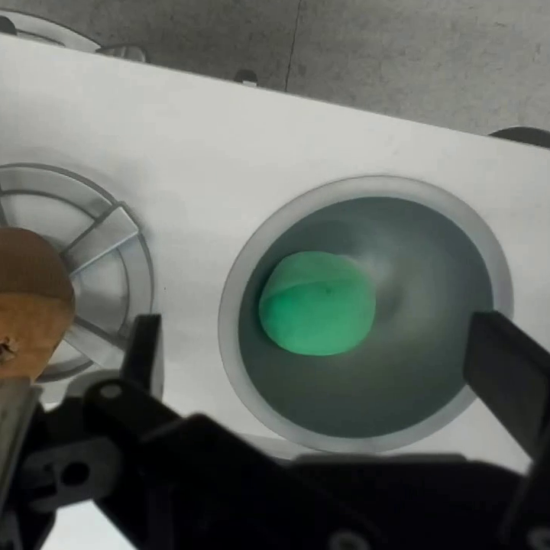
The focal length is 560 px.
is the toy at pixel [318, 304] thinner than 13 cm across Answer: Yep
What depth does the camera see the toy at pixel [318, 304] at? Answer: That's 304 mm.
